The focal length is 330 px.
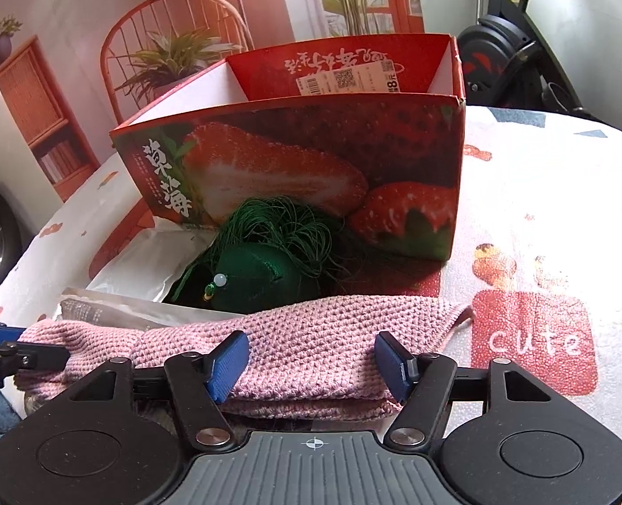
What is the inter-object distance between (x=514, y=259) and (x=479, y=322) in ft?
0.225

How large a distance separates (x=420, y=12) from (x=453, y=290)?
0.915 meters

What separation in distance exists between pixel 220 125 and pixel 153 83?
0.730m

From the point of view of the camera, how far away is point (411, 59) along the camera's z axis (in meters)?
0.323

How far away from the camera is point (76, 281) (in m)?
0.328

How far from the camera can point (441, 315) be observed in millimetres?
145

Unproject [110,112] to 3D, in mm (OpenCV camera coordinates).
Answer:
(-562, -400, 744)

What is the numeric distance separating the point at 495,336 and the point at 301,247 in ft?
0.487

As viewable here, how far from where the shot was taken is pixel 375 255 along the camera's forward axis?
0.835ft

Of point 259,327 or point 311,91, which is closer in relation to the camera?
point 259,327

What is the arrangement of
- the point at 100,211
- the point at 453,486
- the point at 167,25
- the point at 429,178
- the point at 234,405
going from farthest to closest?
the point at 167,25
the point at 100,211
the point at 429,178
the point at 234,405
the point at 453,486

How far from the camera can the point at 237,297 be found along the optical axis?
0.656ft

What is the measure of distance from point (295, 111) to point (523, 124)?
0.370 m

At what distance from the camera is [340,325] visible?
14.2 centimetres

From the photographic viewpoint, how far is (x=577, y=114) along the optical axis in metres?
0.476

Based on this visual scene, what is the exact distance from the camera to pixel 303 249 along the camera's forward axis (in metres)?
0.233

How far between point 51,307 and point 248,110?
1.094 feet

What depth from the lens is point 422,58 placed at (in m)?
0.317

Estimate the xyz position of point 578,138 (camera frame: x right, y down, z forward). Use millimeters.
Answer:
(379, -167, 333)

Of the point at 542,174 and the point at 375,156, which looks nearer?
the point at 375,156

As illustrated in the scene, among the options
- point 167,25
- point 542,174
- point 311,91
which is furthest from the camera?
point 167,25

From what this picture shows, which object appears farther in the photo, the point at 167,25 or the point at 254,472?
the point at 167,25

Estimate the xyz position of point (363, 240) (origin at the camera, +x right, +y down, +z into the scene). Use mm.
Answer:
(41, -10, 254)
